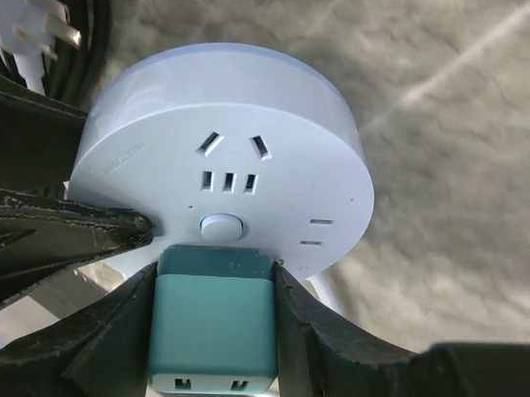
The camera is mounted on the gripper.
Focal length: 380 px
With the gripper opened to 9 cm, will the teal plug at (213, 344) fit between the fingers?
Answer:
Yep
